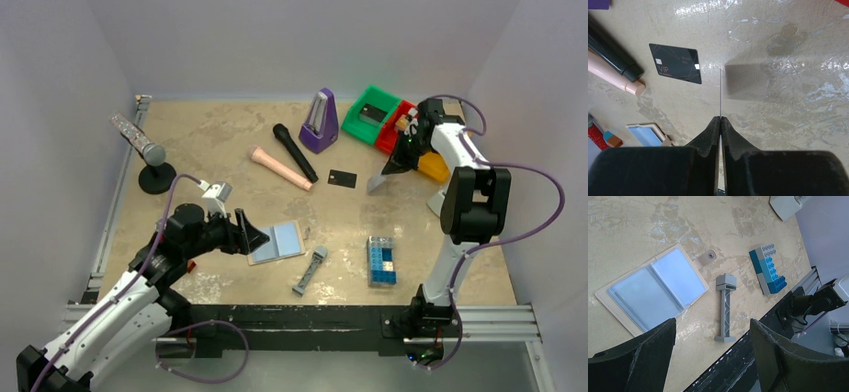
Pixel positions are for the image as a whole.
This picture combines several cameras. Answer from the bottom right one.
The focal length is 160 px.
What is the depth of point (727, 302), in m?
0.33
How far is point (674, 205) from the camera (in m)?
0.30
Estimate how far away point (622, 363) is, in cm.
6.5
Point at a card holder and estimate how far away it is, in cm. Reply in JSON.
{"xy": [653, 292], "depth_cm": 25.0}
